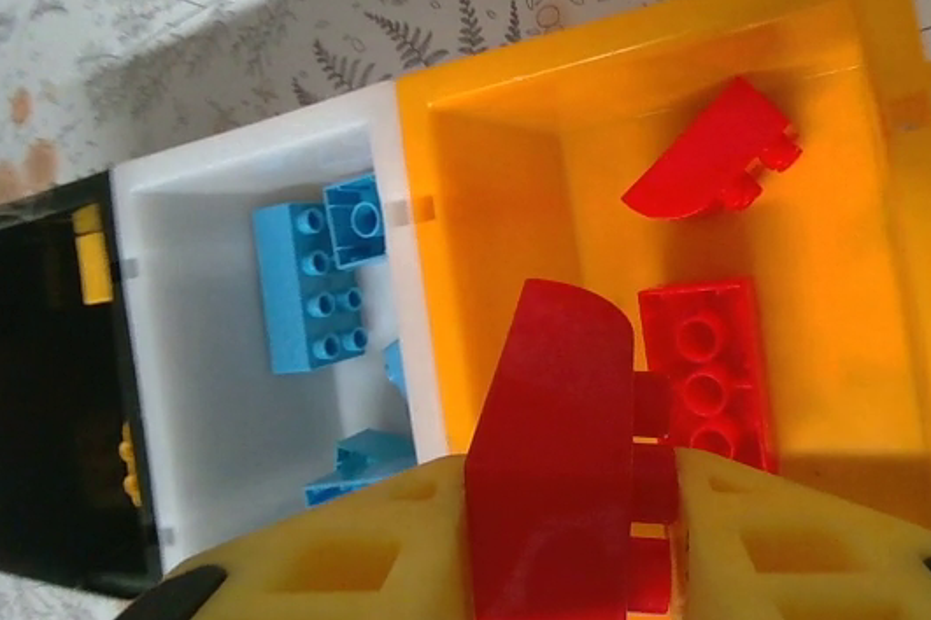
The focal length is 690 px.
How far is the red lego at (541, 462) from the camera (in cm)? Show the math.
Actual size ≈ 2.6 cm
Opposite edges: (465, 462), (674, 462)
Apparent size = 674 - 465 = 209 px
Distance from the camera = focal length · actual size / apparent size = 690 · 2.6 / 209 = 8.6 cm
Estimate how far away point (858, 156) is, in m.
0.200
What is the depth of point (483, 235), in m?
0.186
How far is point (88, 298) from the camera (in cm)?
30.7
